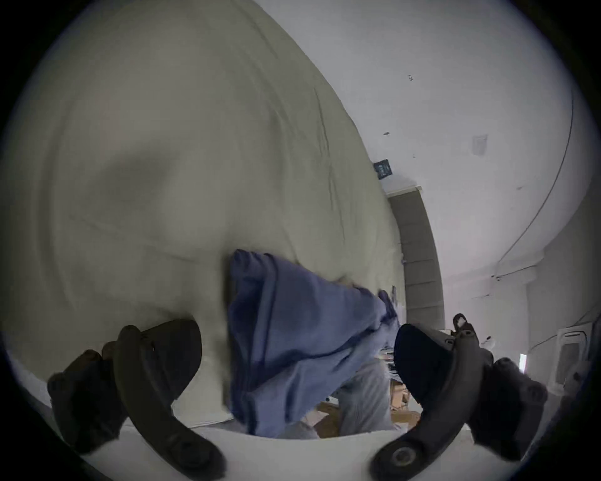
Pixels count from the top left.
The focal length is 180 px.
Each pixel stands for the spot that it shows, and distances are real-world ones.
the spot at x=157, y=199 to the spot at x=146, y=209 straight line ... 0.9 centimetres
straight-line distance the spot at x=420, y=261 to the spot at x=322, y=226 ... 114.7 centimetres
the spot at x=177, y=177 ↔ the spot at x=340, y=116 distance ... 65.0 centimetres
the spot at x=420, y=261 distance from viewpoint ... 104.3 centimetres
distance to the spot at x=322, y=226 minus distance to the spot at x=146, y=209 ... 16.1 centimetres
